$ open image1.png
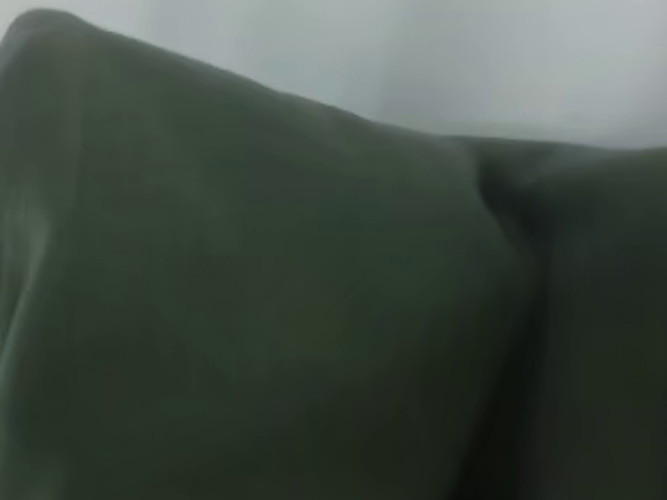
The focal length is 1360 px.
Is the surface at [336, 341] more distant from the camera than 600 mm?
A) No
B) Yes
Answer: A
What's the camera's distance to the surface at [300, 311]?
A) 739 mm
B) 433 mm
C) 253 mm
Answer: C
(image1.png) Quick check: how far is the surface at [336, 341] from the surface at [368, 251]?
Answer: 21 mm
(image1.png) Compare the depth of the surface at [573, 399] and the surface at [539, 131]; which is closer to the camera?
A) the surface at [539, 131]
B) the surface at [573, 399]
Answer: B
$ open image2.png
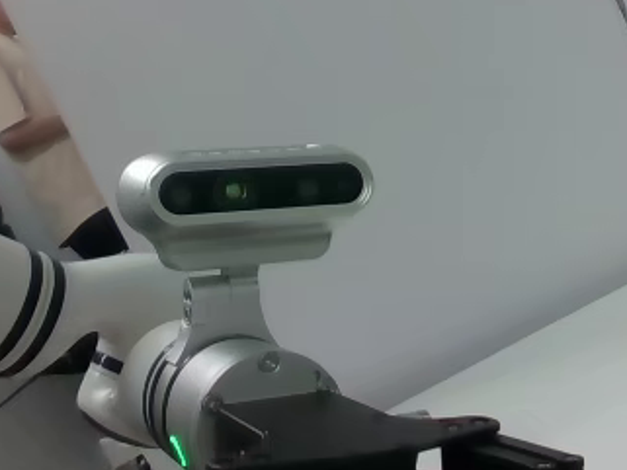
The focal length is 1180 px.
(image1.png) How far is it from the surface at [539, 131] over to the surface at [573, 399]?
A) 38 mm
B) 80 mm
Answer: B
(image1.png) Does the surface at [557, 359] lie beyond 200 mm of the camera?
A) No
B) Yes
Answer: B
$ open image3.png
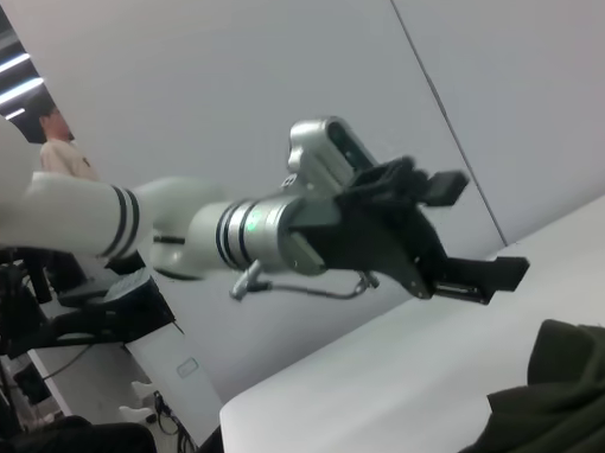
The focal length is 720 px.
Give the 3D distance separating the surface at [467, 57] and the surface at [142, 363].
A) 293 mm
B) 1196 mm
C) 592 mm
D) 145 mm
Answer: B
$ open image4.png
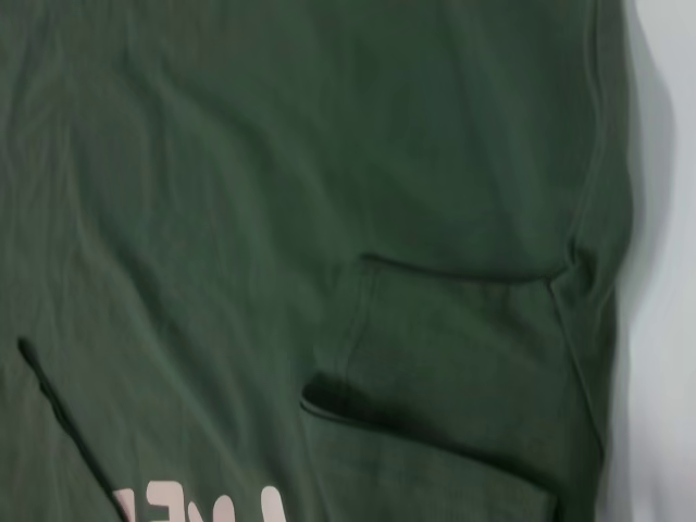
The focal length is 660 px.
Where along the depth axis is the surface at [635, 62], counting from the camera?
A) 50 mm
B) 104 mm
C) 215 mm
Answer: C
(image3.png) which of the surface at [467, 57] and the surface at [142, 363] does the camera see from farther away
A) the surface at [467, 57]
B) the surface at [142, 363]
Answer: B
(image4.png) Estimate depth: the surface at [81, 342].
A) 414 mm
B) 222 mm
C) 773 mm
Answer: A
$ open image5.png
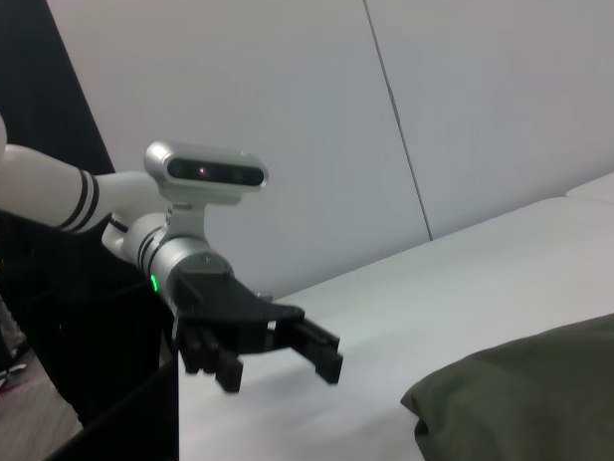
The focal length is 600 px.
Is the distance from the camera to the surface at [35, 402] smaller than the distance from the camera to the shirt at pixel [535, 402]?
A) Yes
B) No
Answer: B
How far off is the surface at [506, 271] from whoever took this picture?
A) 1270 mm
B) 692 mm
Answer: B
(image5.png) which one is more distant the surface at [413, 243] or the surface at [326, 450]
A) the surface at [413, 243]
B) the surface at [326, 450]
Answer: A
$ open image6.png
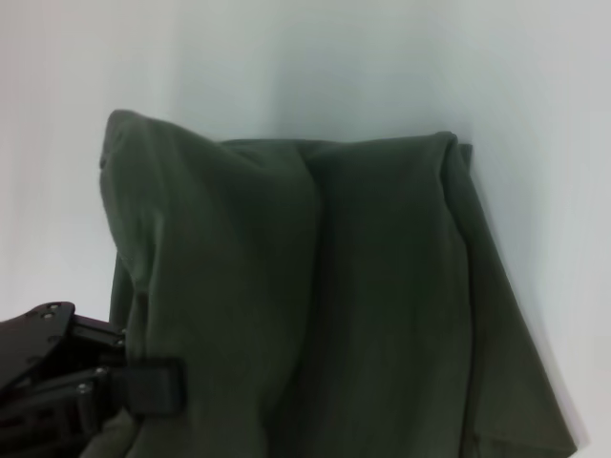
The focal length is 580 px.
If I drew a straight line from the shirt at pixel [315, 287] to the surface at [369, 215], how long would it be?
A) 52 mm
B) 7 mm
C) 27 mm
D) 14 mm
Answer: A
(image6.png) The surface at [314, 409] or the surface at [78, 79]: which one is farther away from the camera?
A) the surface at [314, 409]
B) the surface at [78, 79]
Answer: B
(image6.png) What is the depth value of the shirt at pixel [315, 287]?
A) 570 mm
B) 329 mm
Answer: B
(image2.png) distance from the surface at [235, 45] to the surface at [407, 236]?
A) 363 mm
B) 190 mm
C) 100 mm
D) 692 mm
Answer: B
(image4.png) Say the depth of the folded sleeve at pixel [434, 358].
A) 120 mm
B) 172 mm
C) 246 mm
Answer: C
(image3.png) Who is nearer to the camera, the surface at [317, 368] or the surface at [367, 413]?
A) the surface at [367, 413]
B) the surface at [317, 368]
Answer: A
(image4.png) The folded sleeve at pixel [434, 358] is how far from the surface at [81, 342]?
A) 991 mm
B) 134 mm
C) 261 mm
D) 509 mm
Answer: C
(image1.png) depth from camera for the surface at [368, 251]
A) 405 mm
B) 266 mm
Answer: B
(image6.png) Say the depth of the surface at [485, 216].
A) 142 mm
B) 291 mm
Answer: B
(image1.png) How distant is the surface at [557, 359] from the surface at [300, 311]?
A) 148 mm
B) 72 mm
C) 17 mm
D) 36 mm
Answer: B
